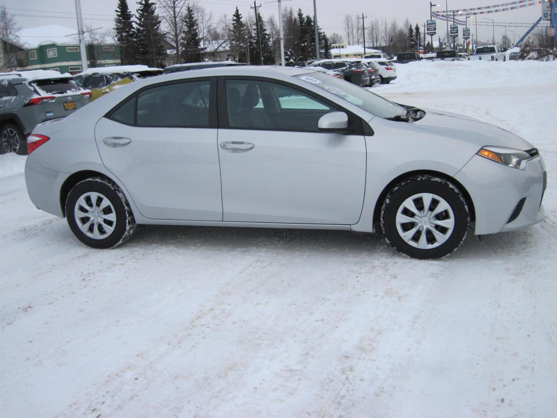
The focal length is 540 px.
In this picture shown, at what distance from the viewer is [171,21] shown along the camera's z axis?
5594 cm

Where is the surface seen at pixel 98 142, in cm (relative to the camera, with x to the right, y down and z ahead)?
(-166, -61, 498)

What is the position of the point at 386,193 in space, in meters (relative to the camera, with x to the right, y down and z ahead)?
(0.88, -0.13, 4.39)

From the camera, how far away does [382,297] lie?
3793 mm

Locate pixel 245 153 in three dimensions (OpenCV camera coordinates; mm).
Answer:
(-281, -467, 4551)

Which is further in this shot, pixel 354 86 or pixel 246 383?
pixel 354 86

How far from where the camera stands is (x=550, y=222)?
517 cm

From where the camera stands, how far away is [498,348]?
10.0 feet

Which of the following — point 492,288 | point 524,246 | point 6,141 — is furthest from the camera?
point 6,141

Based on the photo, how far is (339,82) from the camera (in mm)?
5164

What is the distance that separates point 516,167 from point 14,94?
10774 millimetres

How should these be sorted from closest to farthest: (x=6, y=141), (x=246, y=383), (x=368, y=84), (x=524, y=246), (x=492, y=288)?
(x=246, y=383), (x=492, y=288), (x=524, y=246), (x=6, y=141), (x=368, y=84)

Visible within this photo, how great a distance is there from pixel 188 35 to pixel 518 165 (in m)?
64.1

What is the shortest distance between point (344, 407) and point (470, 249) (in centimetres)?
248

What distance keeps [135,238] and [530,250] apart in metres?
3.68

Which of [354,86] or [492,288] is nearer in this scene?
[492,288]

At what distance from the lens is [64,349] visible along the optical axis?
3.32 meters

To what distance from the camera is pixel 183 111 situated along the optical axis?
4828 millimetres

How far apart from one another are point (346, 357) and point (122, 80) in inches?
662

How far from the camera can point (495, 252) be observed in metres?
4.52

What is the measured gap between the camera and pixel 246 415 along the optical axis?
102 inches

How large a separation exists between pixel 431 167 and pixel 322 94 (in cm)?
108

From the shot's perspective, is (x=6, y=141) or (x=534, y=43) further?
(x=534, y=43)
